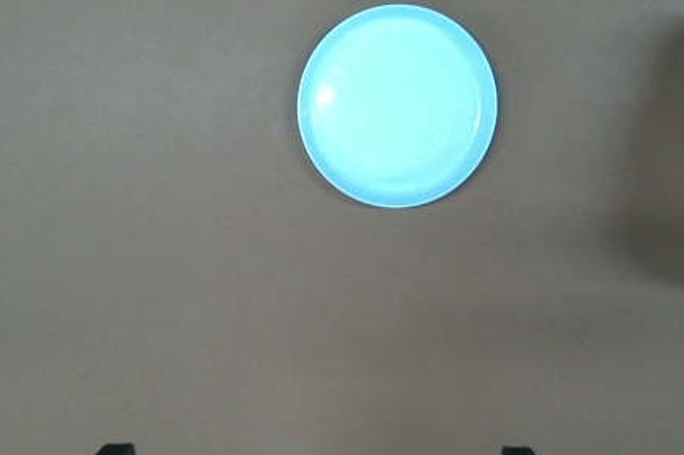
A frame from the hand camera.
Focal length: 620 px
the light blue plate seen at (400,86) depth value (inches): 22.9
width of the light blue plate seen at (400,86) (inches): 7.3
